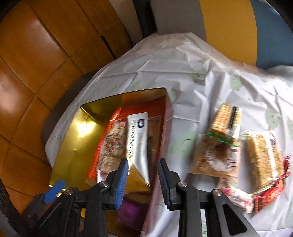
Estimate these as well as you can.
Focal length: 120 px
Pick the nearer of the sachet at x=137, y=138 and the spot at x=109, y=205.
a. the spot at x=109, y=205 b. the sachet at x=137, y=138
a
How big is the depth gap between the spot at x=209, y=50 and the spot at x=114, y=127?
a. 0.125 m b. 0.262 m c. 0.181 m d. 0.087 m
b
Distance of the spot at x=148, y=180 from the lens?
a. 0.154 m b. 0.083 m
a
Does the spot at x=101, y=168 sit beyond the 0.1 m mark from the camera?
a. No b. Yes
b
Say the depth of the spot at x=115, y=32.
a. 3.307 m b. 1.774 m c. 0.952 m d. 0.511 m
c
What's the camera's distance to the spot at x=102, y=124?
a. 0.623 m b. 1.210 m c. 0.320 m
c
In three-dimensional space, how far apart are the spot at x=209, y=50 and the sachet at x=137, y=138?
a. 1.656 m b. 0.650 m c. 1.038 m
b
